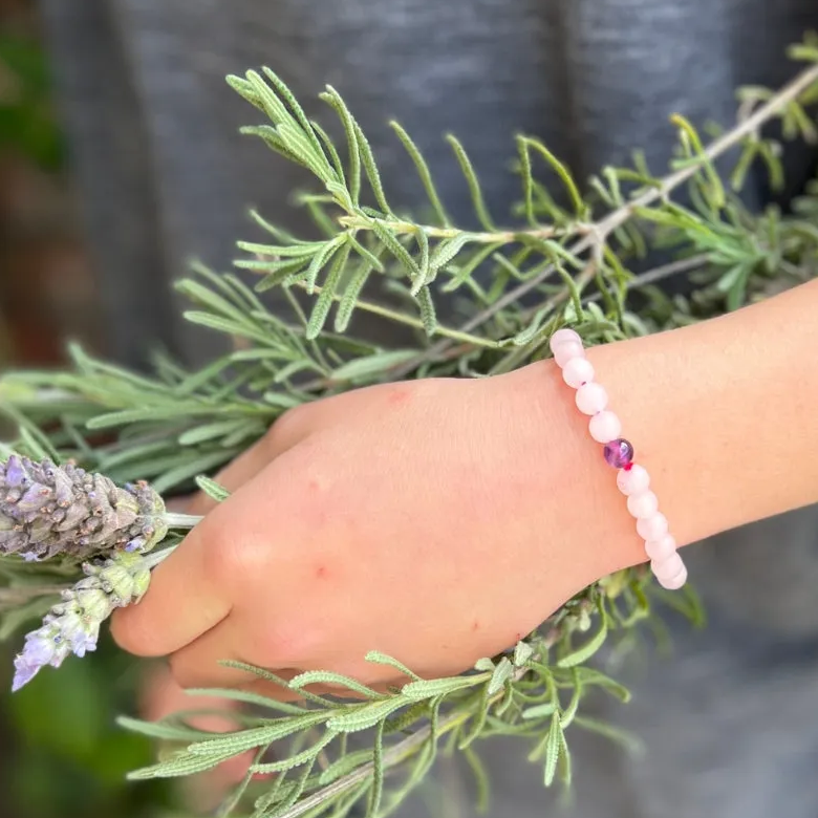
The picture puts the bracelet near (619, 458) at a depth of 364 mm.
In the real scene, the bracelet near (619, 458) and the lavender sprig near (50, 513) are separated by 118 mm, point to point.
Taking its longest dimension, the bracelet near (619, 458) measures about 61 mm.
